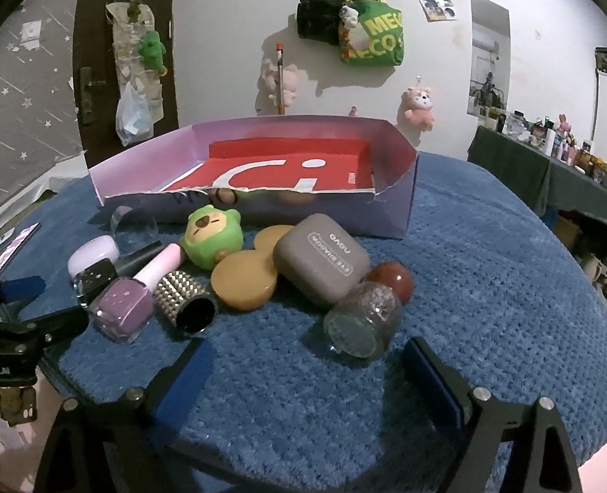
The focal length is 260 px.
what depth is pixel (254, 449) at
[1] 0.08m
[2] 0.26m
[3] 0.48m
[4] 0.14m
1

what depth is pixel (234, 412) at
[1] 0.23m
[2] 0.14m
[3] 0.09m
3

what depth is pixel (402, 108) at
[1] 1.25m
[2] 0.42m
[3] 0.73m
1

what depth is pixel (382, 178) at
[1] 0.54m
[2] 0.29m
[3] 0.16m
2

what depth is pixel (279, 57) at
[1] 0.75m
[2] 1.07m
2

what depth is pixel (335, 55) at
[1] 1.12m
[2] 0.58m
1

